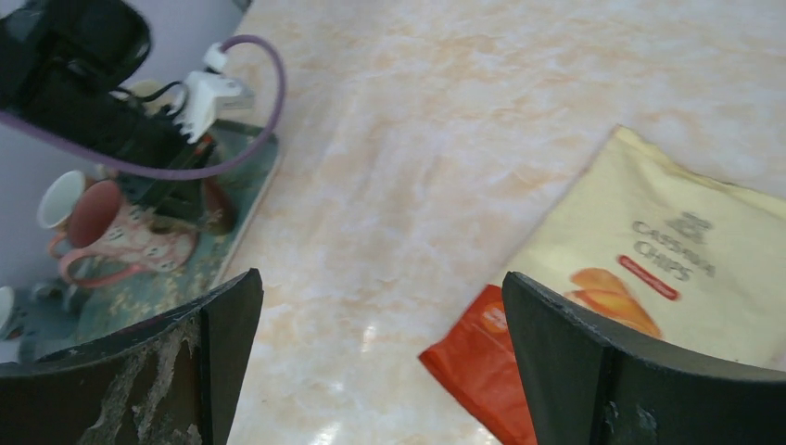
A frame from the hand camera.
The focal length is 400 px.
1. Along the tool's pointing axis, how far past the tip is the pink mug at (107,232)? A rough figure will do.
Roughly 8 inches ahead of the tips.
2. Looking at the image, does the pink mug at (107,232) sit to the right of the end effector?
Nope
